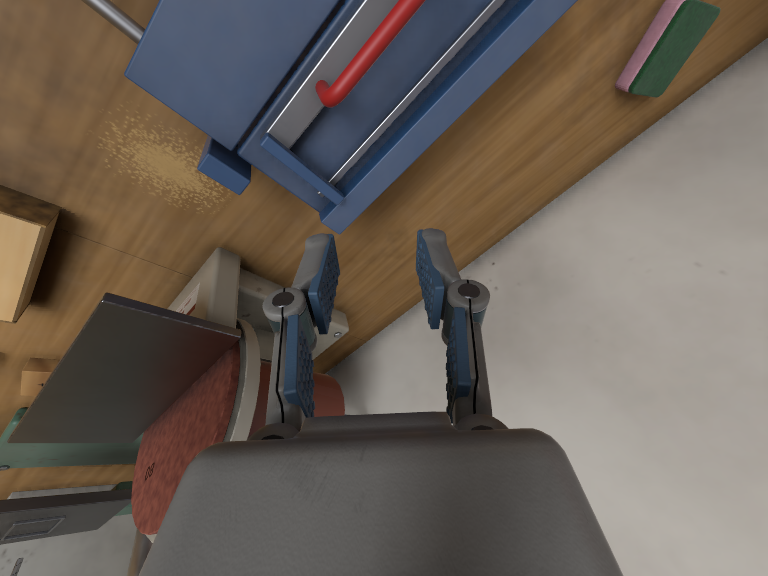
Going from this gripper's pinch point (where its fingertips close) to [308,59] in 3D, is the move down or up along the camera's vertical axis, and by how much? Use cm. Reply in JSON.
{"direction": "up", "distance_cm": 18.0}

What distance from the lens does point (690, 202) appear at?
417 mm

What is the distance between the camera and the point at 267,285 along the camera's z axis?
0.474m

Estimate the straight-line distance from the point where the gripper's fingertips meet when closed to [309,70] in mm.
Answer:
203

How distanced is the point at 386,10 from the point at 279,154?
0.137 metres

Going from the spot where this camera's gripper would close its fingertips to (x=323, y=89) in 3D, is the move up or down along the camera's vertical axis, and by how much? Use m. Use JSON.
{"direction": "up", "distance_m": 0.142}

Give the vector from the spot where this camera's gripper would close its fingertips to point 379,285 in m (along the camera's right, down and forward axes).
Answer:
(-0.006, 0.004, 0.447)

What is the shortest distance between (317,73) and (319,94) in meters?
0.026

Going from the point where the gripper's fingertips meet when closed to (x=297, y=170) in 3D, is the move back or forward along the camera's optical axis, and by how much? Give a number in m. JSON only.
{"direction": "forward", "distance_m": 0.134}

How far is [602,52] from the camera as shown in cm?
37.8

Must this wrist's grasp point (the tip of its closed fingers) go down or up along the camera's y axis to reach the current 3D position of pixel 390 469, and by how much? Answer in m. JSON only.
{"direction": "down", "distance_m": 0.040}

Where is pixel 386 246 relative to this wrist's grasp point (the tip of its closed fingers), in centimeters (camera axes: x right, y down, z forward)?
(0.8, -6.5, 37.7)

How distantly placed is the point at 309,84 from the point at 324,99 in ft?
0.124

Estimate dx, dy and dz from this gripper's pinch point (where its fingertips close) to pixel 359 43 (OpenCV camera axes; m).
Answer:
(-0.016, -0.184, 0.090)

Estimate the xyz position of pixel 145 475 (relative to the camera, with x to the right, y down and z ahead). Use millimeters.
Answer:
(-306, 241, 367)

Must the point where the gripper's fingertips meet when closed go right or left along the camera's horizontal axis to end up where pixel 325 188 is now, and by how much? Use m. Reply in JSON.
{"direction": "left", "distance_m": 0.056}

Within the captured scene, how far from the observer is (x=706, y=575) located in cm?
29.4

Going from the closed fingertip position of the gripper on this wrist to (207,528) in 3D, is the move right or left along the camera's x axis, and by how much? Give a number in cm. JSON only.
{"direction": "left", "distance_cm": 2.4}

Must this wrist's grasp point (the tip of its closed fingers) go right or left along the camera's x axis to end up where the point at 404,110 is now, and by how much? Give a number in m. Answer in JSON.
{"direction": "right", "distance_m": 0.024}

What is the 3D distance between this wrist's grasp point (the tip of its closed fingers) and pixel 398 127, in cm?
22.3
